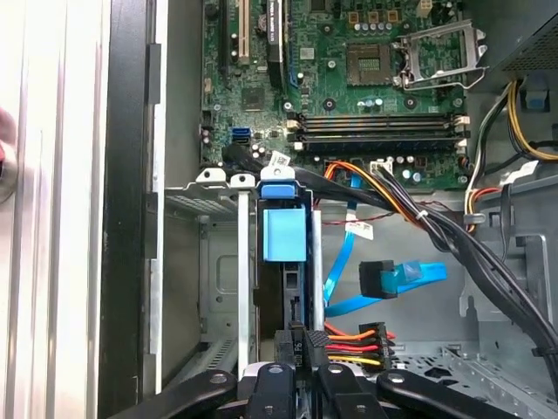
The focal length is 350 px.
Find the depth of point [48, 292]. (Unit: metres) 0.338 meters
Which is closer: point [22, 33], point [483, 357]? point [483, 357]
Depth estimate for point [326, 246], please. (Unit: metres) 0.319 meters
How much is the distance from point [22, 33] to point [483, 357] in metres? 0.554 meters
How far away from the viewer does point [290, 69] sit in metres? 0.315 meters
So how far away from us is point [319, 61] in this picture in metres? 0.327 meters
What's the range from the camera to point [321, 22] in metres? 0.330 meters
Checking: how far is point [290, 69] from point [319, 61] in metres? 0.033 meters
